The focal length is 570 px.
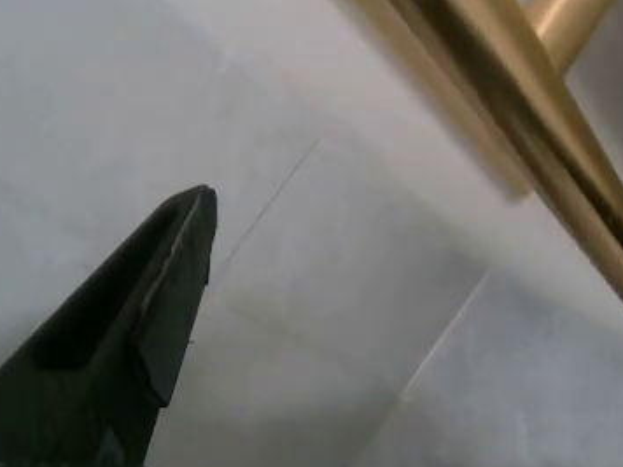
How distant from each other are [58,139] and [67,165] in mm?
25

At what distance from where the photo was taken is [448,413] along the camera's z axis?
0.822 metres

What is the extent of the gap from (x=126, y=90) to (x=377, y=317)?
436 mm

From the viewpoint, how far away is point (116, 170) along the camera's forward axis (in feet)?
1.815

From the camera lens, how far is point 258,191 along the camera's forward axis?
0.625 m

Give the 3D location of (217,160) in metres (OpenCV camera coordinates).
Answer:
(-0.091, -0.074, 0.590)

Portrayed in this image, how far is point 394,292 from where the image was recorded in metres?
0.787

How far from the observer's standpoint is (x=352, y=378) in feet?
2.690

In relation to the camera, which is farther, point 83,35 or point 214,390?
point 214,390

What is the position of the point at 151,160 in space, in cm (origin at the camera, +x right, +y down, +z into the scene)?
(-14.7, -6.9, 56.2)

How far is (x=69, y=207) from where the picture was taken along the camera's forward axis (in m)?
0.549

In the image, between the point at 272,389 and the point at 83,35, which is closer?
the point at 83,35

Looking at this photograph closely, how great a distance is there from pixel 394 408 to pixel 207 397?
12.27 inches

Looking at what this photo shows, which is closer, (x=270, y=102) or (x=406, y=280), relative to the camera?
(x=270, y=102)

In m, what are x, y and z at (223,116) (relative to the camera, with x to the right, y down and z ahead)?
(-0.084, -0.114, 0.573)

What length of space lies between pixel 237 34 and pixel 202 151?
0.408 feet

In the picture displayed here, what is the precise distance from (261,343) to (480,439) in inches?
12.98

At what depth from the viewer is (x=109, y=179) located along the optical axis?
1.815 feet

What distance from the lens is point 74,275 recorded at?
582mm

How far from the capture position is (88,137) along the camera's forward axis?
0.530 m

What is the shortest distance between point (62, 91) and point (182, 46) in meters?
0.106
